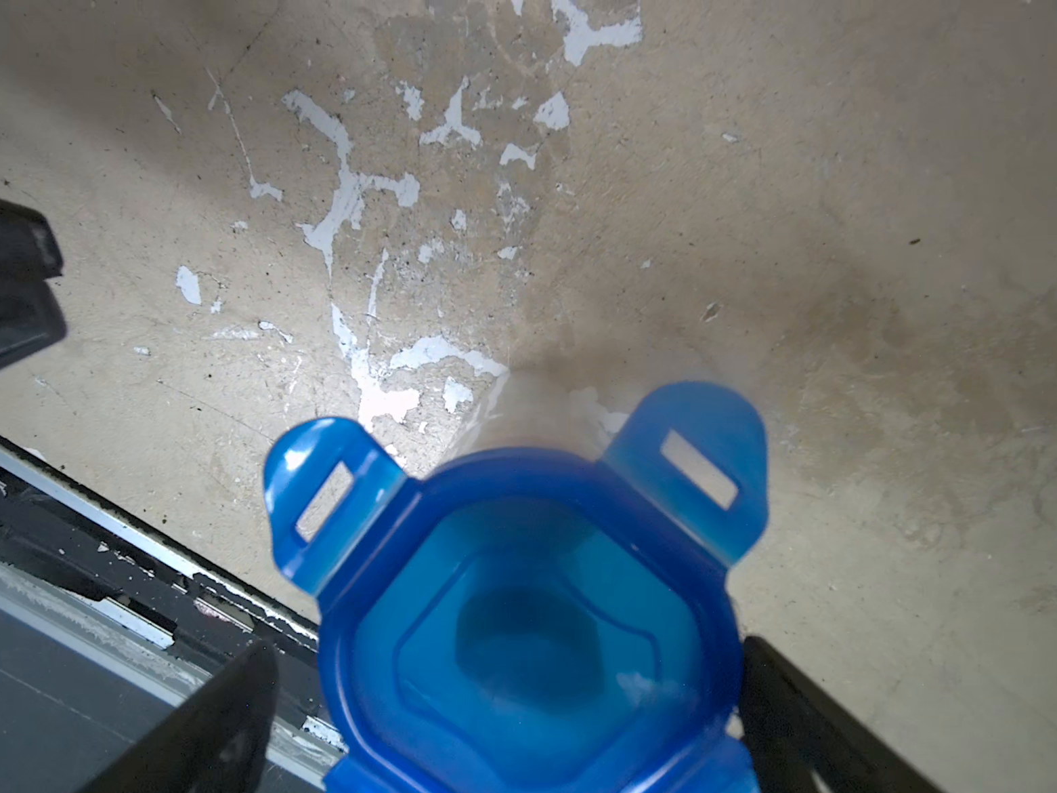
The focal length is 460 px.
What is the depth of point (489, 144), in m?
0.207
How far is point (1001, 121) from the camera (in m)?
0.195
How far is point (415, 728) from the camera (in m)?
0.097
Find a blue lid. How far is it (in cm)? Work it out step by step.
Location: (530, 642)
Edges: (318, 599), (726, 596)
Size in pixels = sqrt((726 - 318)^2 + (599 - 596)^2) = 408 px
Real size ≈ 8.0 cm
Distance from the camera = focal length * real size / size in pixels = 460 * 8.0 / 408 = 9.0 cm
